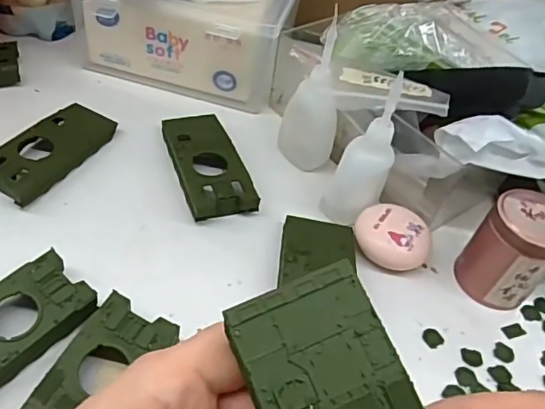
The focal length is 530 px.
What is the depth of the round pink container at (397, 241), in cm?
35.3
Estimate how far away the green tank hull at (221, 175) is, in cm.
39.8
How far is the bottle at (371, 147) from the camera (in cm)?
34.4
